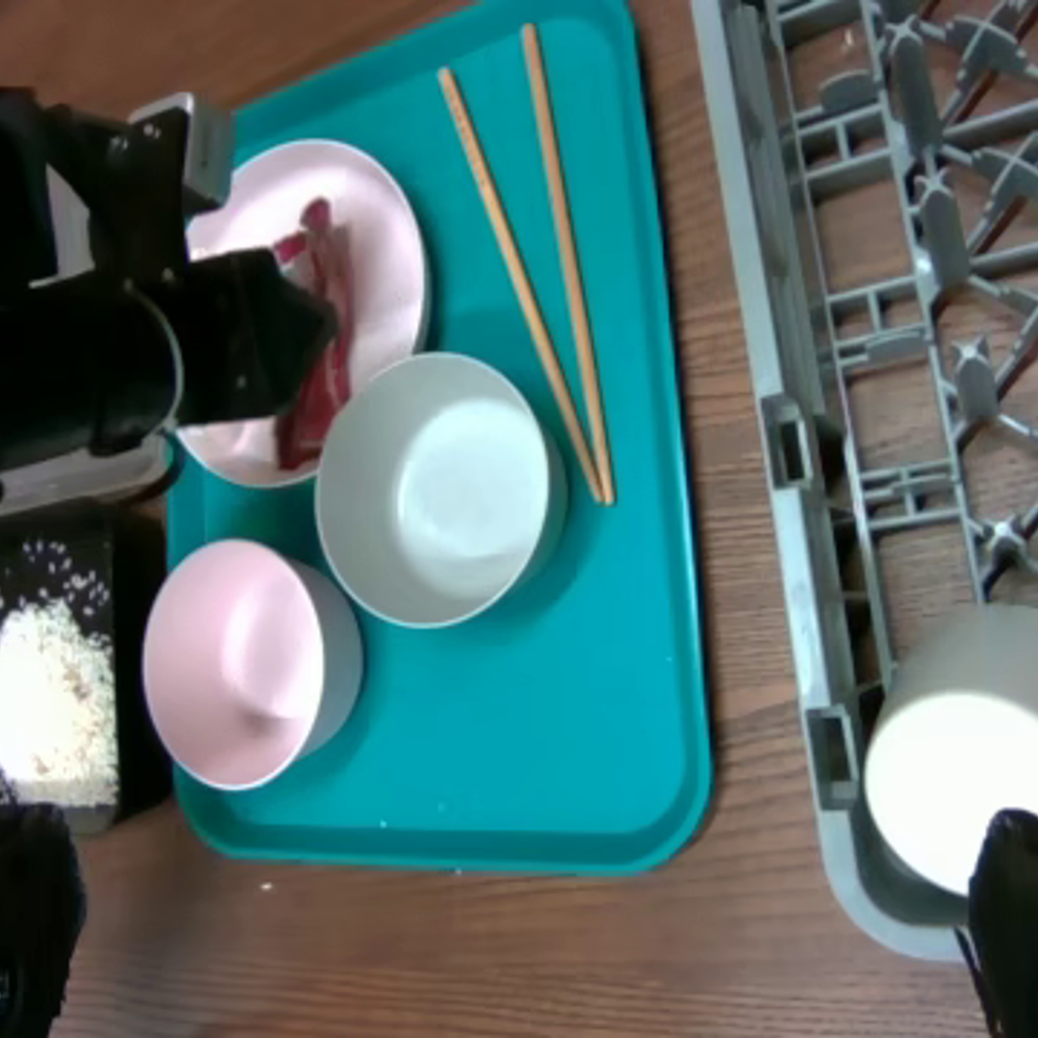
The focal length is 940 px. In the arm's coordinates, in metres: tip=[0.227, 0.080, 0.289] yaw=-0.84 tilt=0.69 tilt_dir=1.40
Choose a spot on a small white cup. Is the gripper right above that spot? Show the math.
Small white cup: at (1007, 725)
Where the gripper would land: (836, 693)
Offset right in the image ≈ 0.045 m
Offset up in the image ≈ -0.004 m
Image right, in the arm's axes = (cos(yaw), sin(yaw)) = (cos(-0.84), sin(-0.84)) = (0.667, -0.745)
Image up, in the arm's axes = (-sin(yaw), cos(yaw)) = (0.745, 0.667)
Move = offset right × image right + offset up × image up = 0.045 × (0.667, -0.745) + (-0.004) × (0.745, 0.667) = (0.027, -0.036) m
Target = tip + move = (0.227, 0.080) + (0.027, -0.036) = (0.254, 0.044) m
Length of the move = √(0.027² + (-0.036)²) = 0.045 m
Lined up (within 0.02 m)? 0.045 ≥ 0.02, so no
